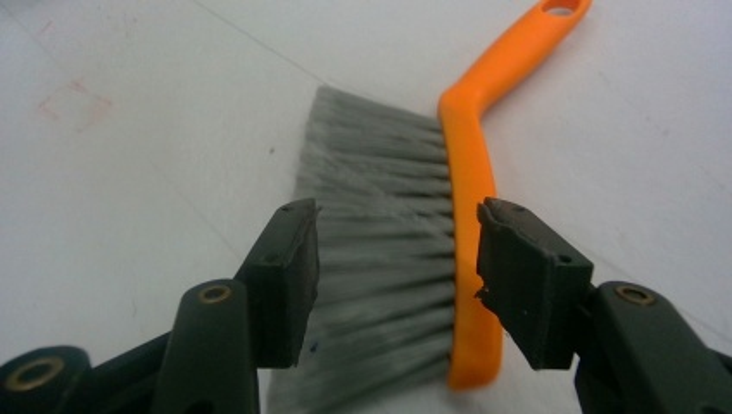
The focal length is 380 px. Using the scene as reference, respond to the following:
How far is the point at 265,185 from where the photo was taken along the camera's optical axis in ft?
0.572

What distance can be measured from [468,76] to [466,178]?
0.195ft

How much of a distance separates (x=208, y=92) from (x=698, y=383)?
22.5 cm

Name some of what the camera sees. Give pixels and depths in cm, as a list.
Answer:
- orange handle [472, 130]: 16.4 cm

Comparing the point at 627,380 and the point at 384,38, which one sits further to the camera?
the point at 384,38

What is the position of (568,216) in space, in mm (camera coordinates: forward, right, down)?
(150, 82, 4)

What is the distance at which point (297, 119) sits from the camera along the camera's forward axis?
19.2 centimetres

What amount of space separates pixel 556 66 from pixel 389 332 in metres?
0.158

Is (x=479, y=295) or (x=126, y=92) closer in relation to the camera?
(x=479, y=295)

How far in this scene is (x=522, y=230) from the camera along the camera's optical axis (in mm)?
79

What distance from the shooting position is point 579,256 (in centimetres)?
6.9

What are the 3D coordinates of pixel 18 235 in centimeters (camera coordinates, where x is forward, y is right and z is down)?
(17.7, -16.5, 1.4)

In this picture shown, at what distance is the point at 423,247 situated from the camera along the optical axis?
138 mm

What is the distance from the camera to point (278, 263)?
0.070 metres

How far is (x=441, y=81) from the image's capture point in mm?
192

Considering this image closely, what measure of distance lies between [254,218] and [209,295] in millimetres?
102

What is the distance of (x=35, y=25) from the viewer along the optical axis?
261mm

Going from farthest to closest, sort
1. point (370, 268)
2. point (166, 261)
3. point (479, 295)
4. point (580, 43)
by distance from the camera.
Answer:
point (580, 43), point (166, 261), point (370, 268), point (479, 295)
